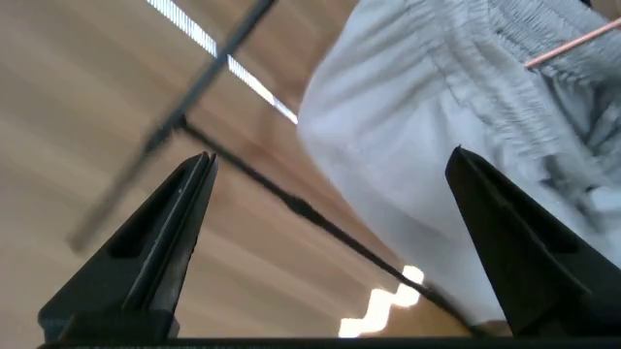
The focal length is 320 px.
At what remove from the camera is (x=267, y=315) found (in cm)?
115.7

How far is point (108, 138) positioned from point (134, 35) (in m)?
0.241

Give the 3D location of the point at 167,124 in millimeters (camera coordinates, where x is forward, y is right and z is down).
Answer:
(511, -223, -79)

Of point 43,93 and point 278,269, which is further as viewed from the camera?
point 278,269

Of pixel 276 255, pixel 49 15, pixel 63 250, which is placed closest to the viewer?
pixel 49 15

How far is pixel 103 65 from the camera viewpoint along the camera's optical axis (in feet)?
2.213

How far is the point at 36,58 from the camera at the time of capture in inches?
24.77

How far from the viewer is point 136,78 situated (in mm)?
709

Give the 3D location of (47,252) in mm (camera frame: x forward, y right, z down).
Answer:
(800, -656, 200)

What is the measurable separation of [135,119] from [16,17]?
0.862ft

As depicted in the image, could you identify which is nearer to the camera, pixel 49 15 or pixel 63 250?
pixel 49 15

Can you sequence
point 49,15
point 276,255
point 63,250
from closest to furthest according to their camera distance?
point 49,15 → point 63,250 → point 276,255

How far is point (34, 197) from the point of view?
74.3 cm

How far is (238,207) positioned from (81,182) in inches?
15.42

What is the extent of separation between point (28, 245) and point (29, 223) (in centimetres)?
6.4

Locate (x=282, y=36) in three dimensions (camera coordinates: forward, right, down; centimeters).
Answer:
(75.7, -5.5, -32.8)

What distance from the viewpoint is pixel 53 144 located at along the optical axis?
701mm

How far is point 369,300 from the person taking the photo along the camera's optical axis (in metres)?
1.339

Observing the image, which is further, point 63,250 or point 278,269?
point 278,269

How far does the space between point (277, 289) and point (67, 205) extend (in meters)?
0.691

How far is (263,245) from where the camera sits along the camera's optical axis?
1.013 metres

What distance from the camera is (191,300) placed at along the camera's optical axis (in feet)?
3.286

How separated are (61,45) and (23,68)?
0.088 metres
